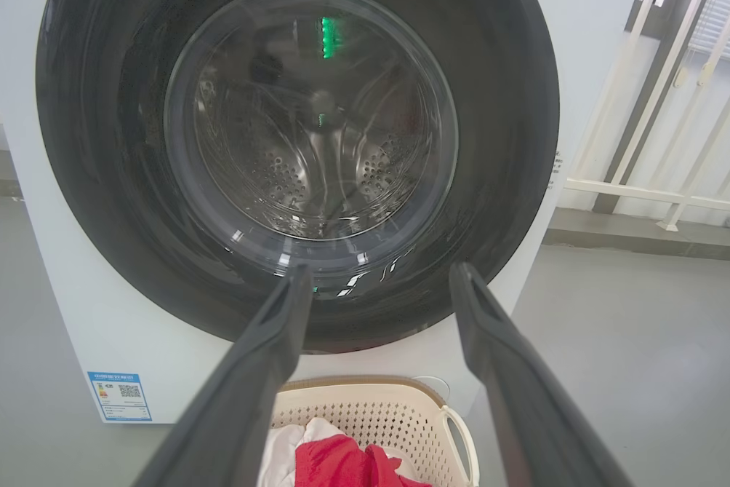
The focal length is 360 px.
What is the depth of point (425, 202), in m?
0.43
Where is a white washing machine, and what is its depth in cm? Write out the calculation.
Pixel: (275, 116)
Edges: (23, 192), (558, 192)
Span in the image = 558 − 23 = 535 px
Physical span ≈ 58.7 cm
Depth = focal length × physical span / span in the image = 360 × 58.7 / 535 = 39.5 cm
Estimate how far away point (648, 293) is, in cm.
121.6
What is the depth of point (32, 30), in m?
0.28
